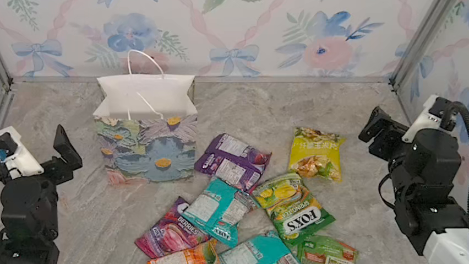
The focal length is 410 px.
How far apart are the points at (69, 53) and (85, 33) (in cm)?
10.0
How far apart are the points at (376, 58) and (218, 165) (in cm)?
60.4
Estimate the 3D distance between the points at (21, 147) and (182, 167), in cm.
39.1
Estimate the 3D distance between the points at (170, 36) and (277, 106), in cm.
36.4
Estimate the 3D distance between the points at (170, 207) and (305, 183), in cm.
33.6
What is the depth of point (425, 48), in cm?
113.4
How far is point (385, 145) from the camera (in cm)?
72.7
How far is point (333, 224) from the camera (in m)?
0.937
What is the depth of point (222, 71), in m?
1.259
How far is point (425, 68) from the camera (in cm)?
115.0
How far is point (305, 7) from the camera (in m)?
1.089
